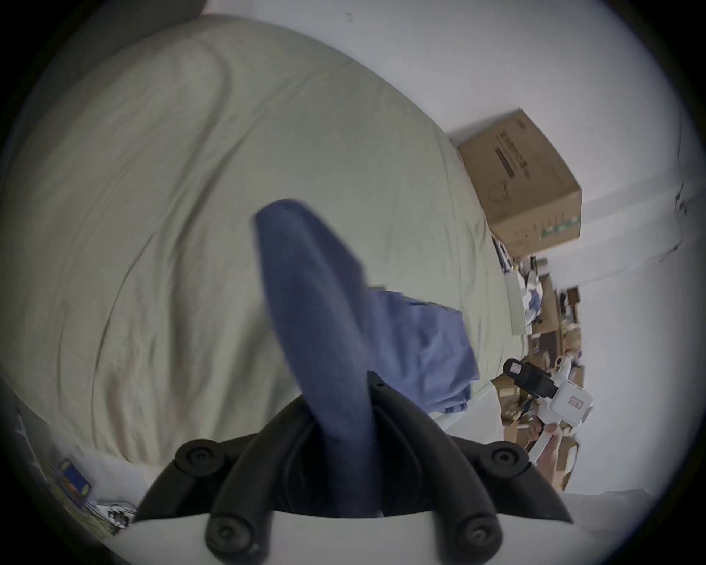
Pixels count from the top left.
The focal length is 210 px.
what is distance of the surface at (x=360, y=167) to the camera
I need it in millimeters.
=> About 315 millimeters
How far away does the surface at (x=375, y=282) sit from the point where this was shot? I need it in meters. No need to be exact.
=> About 0.27 meters
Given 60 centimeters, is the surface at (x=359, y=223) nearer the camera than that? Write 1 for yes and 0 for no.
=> 1
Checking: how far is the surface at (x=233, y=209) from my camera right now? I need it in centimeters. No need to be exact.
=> About 18 centimeters
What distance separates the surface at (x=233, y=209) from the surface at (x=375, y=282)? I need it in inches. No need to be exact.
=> About 8 inches
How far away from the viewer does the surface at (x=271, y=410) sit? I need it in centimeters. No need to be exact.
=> About 16 centimeters
